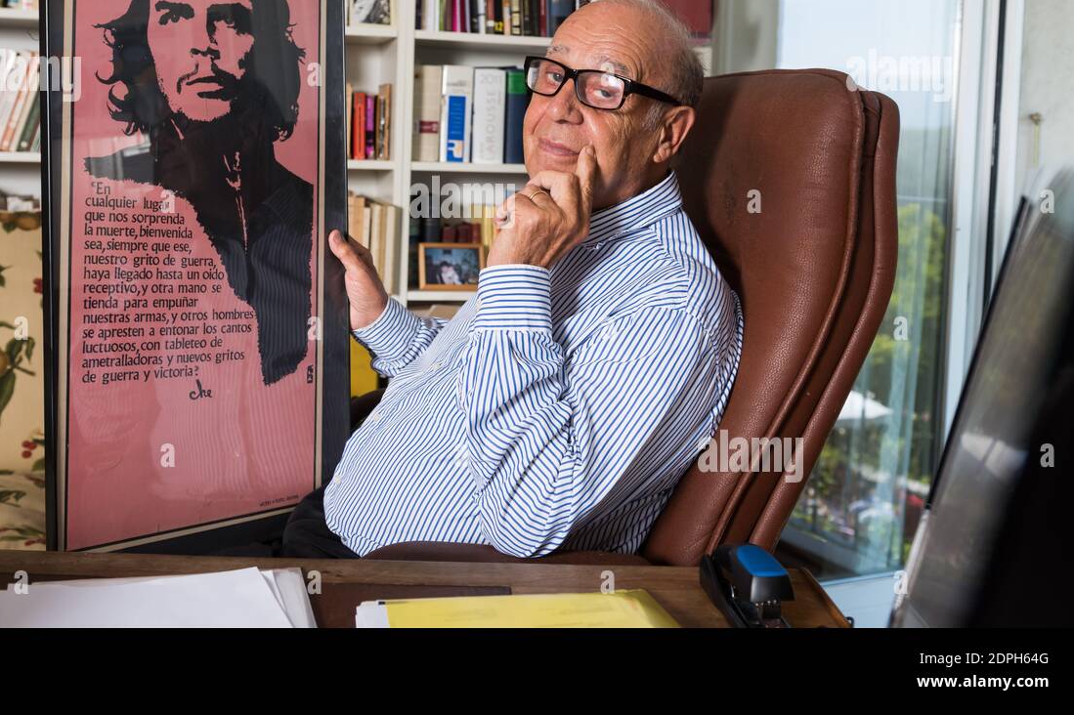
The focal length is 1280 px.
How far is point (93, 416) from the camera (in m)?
1.467
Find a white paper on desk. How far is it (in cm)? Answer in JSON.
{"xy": [144, 602], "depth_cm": 118.3}
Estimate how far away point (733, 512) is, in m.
1.598
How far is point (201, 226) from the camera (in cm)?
153.1
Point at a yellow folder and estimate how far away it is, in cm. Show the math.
Pixel: (520, 611)
Opposite edges: (357, 613), (665, 611)
Size in pixels = sqrt((665 - 357)^2 + (613 - 611)^2) = 308 px
Real size: about 28.3 cm
Distance from the camera = focal length * real size / size in pixels = 1280 * 28.3 / 308 = 117.6 cm
